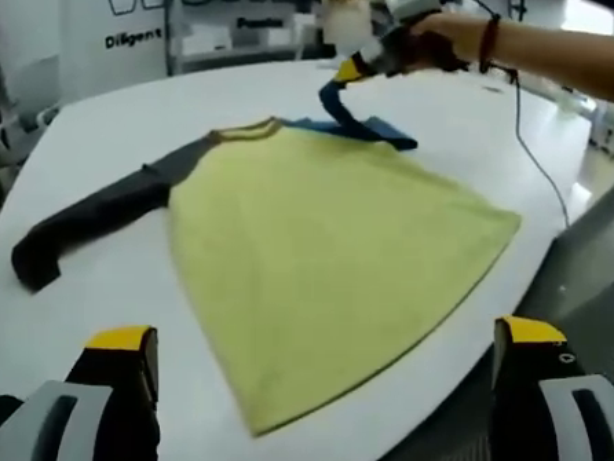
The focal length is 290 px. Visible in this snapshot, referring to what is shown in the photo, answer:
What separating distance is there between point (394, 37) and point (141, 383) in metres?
0.39

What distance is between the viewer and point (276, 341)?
202 mm

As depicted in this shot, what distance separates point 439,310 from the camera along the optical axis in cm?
22.1

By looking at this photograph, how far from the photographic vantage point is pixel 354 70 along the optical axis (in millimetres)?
351

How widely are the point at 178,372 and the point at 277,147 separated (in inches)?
13.57

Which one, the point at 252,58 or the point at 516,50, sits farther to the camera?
the point at 252,58

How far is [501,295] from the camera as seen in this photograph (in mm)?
229

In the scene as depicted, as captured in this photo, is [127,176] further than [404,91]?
No

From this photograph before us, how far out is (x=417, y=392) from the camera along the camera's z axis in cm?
17.0

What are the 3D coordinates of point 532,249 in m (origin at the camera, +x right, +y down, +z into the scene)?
(0.265, 0.033, 0.273)

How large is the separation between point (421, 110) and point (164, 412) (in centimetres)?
75.7

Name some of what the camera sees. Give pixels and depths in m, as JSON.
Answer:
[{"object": "yellow shirt", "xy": [328, 262], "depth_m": 0.263}, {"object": "bench", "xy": [108, 138], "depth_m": 0.476}]

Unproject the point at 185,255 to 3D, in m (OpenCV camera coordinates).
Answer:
(-0.115, 0.026, 0.261)

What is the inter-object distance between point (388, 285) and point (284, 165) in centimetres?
22.6

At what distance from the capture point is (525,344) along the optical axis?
2.77 inches

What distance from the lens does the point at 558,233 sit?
294mm

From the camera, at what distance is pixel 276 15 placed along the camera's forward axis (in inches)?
93.93

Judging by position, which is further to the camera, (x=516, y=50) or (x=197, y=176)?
(x=197, y=176)
